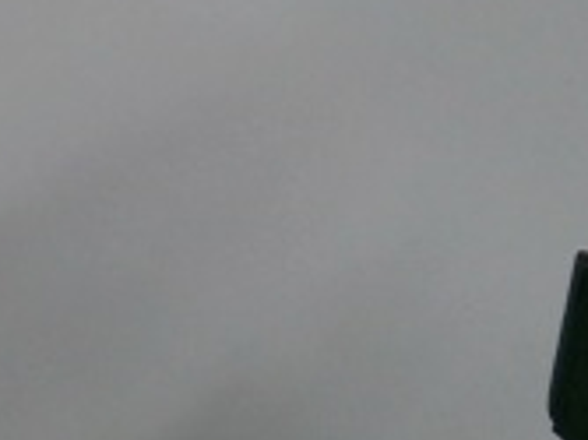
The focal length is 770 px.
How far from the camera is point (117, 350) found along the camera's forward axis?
6.04 inches

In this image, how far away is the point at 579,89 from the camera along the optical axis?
0.186 metres

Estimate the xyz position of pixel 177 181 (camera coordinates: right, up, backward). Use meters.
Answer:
(-0.027, 0.009, -0.175)

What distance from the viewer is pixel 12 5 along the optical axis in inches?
8.22

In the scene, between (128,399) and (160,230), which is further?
(160,230)

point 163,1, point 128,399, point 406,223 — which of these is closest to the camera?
point 128,399

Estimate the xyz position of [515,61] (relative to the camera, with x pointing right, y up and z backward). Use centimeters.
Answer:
(4.9, 3.6, -19.1)

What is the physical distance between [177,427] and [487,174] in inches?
3.33

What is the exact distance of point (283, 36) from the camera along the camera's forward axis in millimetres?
198

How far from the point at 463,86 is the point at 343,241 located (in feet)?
0.162

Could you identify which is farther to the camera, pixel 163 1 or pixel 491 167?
pixel 163 1

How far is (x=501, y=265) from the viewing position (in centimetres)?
16.3

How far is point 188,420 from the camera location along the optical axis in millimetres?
146

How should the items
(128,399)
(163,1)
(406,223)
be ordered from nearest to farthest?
1. (128,399)
2. (406,223)
3. (163,1)

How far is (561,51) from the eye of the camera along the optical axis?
0.192 meters

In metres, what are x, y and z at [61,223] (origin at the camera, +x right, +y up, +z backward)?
(-0.053, -0.001, -0.170)

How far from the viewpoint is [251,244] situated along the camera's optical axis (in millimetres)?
166

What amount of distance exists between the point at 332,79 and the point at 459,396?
0.265ft

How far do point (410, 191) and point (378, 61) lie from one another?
38mm

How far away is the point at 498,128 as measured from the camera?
18.1 cm

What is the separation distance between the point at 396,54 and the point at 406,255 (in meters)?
0.055
